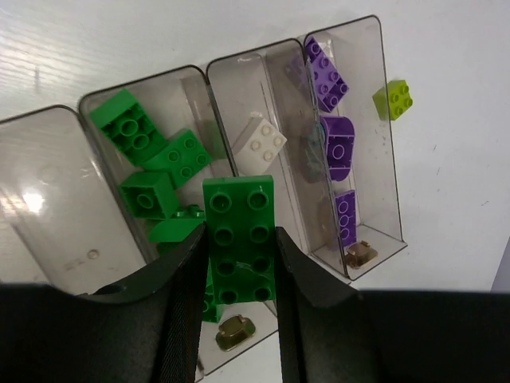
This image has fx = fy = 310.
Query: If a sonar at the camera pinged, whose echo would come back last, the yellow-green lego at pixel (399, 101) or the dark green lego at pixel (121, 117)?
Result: the yellow-green lego
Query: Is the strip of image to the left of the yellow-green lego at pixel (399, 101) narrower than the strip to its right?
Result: no
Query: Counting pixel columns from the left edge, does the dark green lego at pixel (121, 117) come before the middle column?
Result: yes
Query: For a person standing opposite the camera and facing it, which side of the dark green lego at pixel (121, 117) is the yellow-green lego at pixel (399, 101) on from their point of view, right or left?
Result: left
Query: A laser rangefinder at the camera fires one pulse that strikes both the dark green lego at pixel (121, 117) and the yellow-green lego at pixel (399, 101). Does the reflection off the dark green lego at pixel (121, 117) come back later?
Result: no
